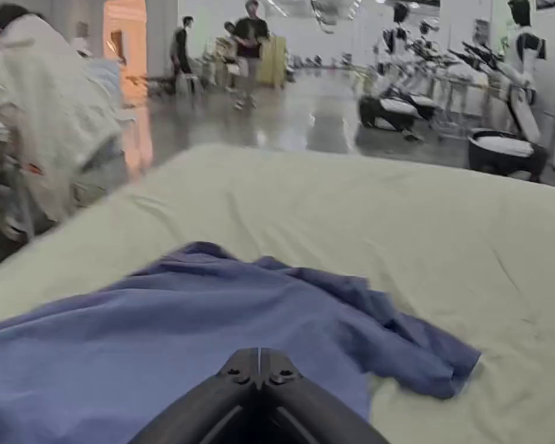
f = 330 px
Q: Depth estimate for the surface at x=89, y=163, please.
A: Approx. 99.8cm.
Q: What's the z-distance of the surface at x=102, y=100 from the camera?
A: Approx. 97.6cm.
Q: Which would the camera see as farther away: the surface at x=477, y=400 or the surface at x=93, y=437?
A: The surface at x=477, y=400.
